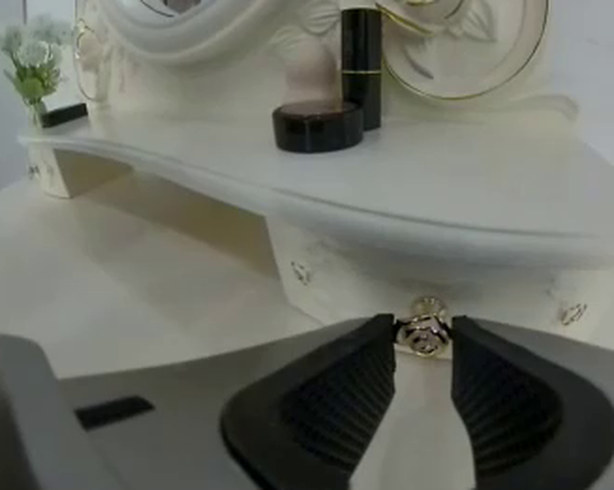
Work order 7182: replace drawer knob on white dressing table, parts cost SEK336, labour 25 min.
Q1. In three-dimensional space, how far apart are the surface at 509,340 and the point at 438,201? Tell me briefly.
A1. Somewhere around 2.1 inches.

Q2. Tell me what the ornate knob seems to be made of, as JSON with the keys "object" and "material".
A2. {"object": "knob", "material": "metal"}

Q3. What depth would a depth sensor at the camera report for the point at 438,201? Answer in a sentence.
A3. Its depth is about 3.4 inches.

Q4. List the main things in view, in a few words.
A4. white vanity, drawers, knob, cosmetics, flowers, black gripper

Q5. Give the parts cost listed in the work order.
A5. The parts cost is SEK336.

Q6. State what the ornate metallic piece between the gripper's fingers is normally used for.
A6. pulling a drawer open

